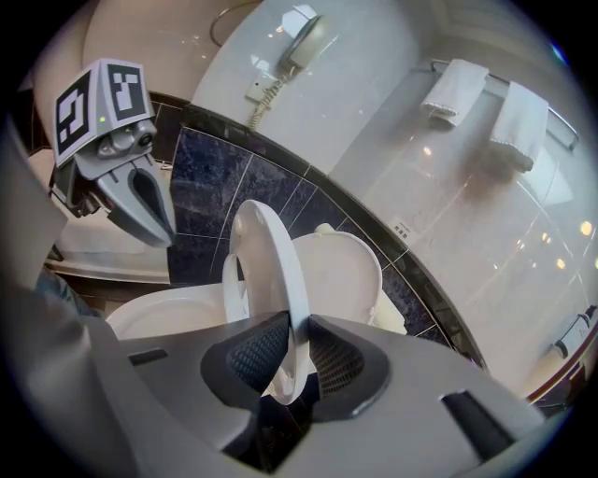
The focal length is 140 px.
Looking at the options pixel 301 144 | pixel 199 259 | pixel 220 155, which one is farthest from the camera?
pixel 199 259

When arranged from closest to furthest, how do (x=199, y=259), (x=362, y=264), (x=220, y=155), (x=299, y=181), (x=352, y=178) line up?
(x=362, y=264) < (x=220, y=155) < (x=352, y=178) < (x=299, y=181) < (x=199, y=259)

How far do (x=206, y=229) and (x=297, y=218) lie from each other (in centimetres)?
44.0

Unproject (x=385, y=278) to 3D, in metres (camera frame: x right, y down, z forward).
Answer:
(0.271, 0.113, 0.404)

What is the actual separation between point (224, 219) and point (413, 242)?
686mm

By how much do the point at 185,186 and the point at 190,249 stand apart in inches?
12.53

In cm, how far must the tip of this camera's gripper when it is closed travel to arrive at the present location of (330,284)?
23.6

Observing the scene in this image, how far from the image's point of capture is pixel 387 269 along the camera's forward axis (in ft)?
1.322

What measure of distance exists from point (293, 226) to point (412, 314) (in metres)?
0.635

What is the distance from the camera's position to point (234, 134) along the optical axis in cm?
34.0

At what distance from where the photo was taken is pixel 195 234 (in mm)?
527

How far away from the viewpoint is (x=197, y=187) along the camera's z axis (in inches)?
15.79

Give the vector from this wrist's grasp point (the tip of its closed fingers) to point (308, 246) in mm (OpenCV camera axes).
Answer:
(30, -43, 270)

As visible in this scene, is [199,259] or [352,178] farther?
[199,259]

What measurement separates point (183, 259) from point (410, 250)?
0.931 meters

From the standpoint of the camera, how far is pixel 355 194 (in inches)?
19.83

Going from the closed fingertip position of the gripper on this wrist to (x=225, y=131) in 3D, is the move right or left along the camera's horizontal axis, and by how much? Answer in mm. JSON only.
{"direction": "left", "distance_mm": 210}

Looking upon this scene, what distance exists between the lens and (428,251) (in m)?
0.320

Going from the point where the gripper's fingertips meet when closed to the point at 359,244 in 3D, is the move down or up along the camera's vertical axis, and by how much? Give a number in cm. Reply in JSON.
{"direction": "up", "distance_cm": 5.1}

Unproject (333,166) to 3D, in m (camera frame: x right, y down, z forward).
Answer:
(0.148, -0.346, 0.583)

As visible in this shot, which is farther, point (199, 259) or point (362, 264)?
point (199, 259)

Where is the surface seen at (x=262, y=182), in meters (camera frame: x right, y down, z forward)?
(-0.146, -0.232, 0.506)

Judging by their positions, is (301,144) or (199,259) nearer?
(301,144)

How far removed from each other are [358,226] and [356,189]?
5.82 inches

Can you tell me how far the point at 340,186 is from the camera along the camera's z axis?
21.88 inches

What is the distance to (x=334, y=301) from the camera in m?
0.307

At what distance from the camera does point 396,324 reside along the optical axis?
0.305 m
